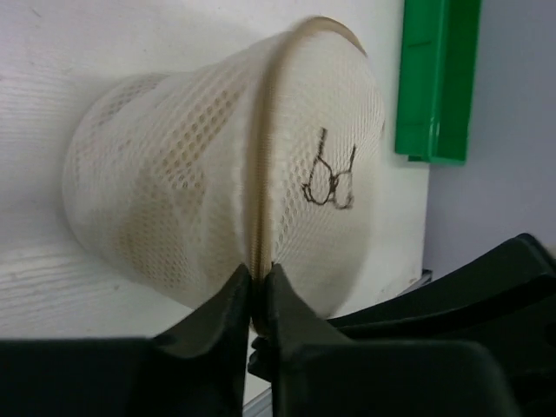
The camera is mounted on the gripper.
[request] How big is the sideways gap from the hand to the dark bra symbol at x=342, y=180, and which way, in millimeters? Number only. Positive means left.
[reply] -38
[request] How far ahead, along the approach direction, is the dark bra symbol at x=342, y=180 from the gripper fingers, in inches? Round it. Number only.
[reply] 2
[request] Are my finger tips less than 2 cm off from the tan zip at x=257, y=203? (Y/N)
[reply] N.
